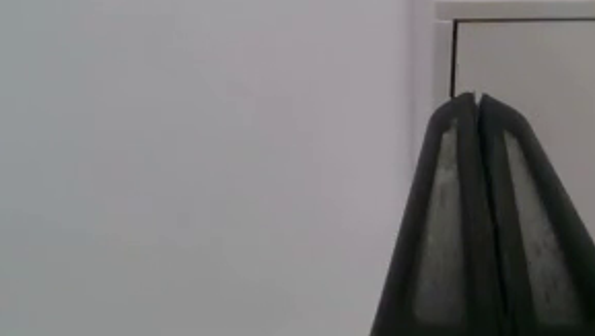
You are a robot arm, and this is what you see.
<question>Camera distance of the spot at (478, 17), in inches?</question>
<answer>10.6 inches.</answer>
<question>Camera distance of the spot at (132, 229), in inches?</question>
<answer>28.0 inches.</answer>
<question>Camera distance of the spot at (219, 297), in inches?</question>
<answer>30.3 inches.</answer>
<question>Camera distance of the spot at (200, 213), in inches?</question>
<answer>27.1 inches.</answer>
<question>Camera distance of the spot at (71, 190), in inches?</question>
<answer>27.0 inches.</answer>
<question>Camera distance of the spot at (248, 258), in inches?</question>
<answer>28.5 inches.</answer>
